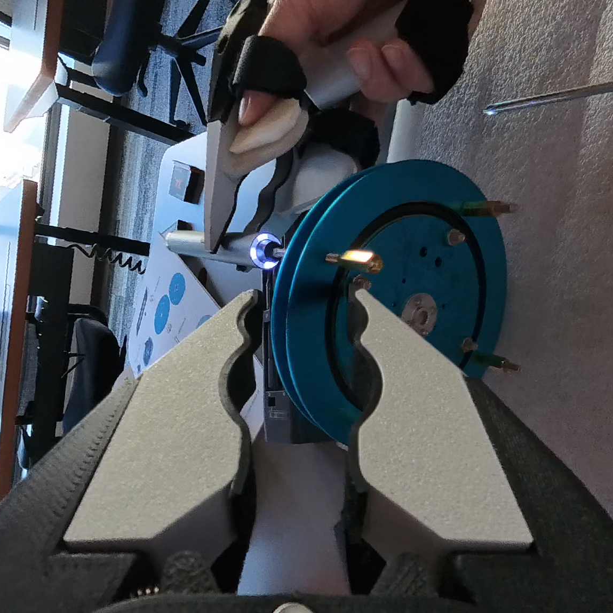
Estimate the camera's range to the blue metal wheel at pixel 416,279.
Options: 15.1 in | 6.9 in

6.9 in

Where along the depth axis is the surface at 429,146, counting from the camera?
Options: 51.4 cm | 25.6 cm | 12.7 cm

25.6 cm

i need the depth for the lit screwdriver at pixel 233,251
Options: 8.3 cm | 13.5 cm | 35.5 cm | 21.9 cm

21.9 cm

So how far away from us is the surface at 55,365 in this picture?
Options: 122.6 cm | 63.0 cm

122.6 cm

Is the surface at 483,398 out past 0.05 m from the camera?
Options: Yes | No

Yes

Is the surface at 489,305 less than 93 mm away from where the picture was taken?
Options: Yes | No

No

